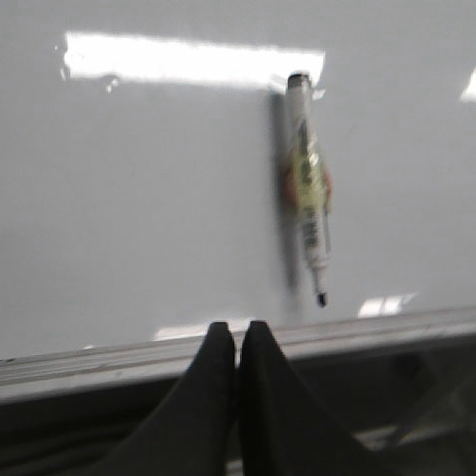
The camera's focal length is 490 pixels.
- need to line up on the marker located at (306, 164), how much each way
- right 4.0 centimeters and up 0.4 centimeters
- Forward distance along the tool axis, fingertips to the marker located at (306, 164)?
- 17.2 centimeters
